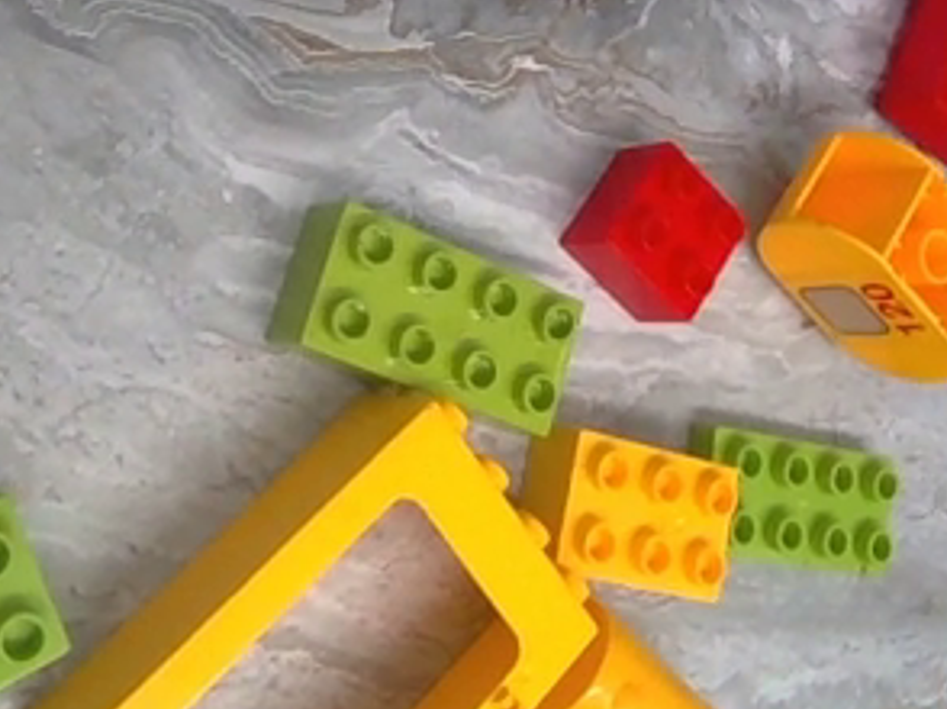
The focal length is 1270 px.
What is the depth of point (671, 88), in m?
0.327
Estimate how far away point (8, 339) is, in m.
0.247
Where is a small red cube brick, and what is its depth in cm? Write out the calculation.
Location: (655, 233)
Edges: (599, 178), (711, 285)
Apparent span = √((711 − 599)² + (285 − 178)²) = 155 px
Real span ≈ 3.7 cm
Depth = focal length × real span / apparent span = 1270 × 3.7 / 155 = 30.3 cm
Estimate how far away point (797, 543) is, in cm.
31.7
